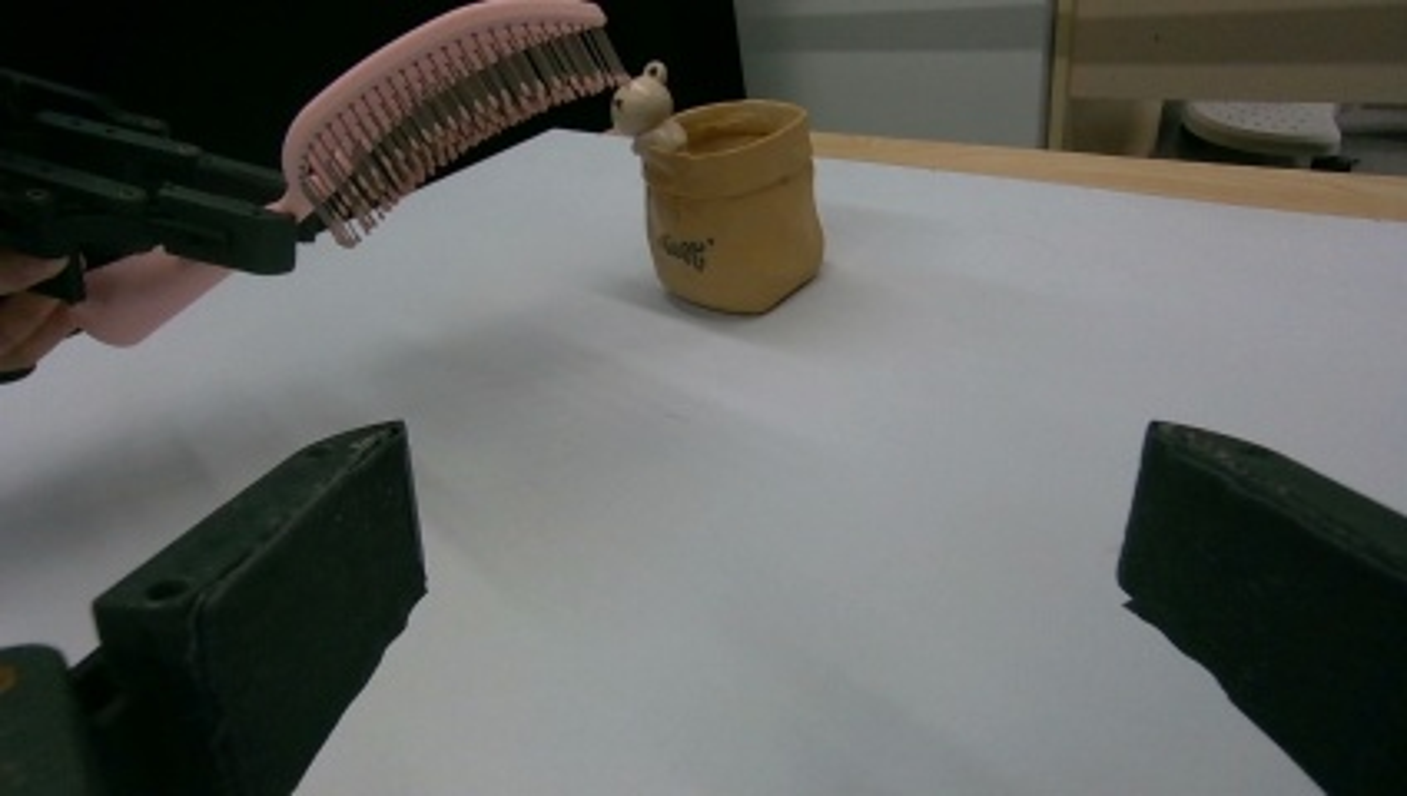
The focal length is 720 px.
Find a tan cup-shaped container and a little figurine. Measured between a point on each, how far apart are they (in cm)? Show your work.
Tan cup-shaped container: at (731, 190), depth ≈ 29.6 cm
Little figurine: at (642, 107), depth ≈ 30.5 cm
Gap in the image plane ≈ 5.3 cm
Depth gap = 30.5 − 29.6 = 0.9 cm
Total distance = √(gap in the image plane² + depth gap²) = √(5.3² + 0.9²) = 5.4 cm
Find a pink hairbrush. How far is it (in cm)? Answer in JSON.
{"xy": [499, 58], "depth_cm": 22.6}
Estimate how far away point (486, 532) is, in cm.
25.1
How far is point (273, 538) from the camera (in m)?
0.065
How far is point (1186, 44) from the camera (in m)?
1.174
